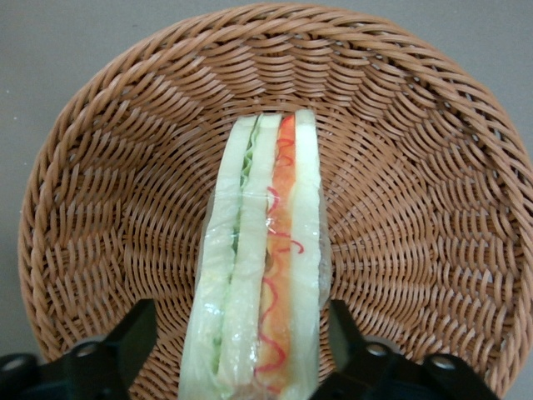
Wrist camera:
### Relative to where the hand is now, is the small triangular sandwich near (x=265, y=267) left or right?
right

